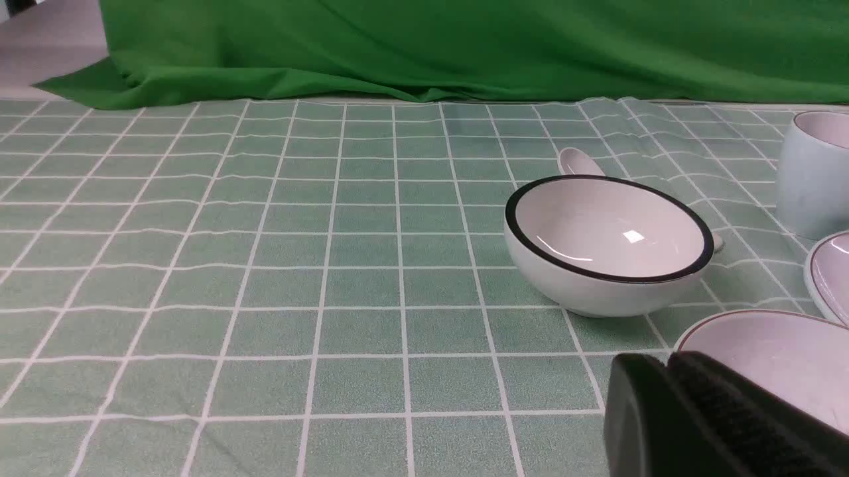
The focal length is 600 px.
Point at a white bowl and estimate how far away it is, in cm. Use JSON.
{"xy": [607, 246], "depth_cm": 36.6}
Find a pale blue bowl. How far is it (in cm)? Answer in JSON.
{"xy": [777, 351], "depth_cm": 29.8}
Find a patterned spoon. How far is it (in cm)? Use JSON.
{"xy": [577, 161], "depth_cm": 48.6}
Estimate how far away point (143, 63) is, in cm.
58.3
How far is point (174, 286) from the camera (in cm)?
35.7
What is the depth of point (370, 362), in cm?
31.2
